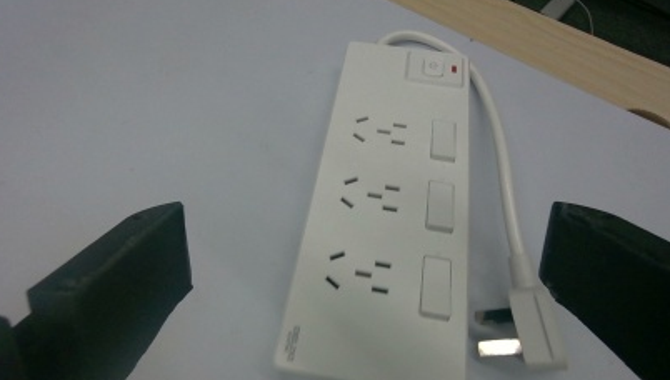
How far is the plug @ x=530, y=330 from where the picture was taken? -> Approximately 6.3 inches
Does the point at x=54, y=154 appear closer to the camera than the point at x=132, y=282 in this picture? Reply YES or NO. -> NO
The point at x=200, y=362 and the point at x=420, y=24: which of them is farther from the lens? -> The point at x=420, y=24
Is distance camera to the point at x=234, y=345 smaller than 4 inches? Reply YES or NO. -> NO
Q: distance between the plug @ x=530, y=330 and the point at x=200, y=362? -> Approximately 6.2 inches
The point at x=115, y=265 further away than the point at x=644, y=205? Reply YES or NO. -> NO
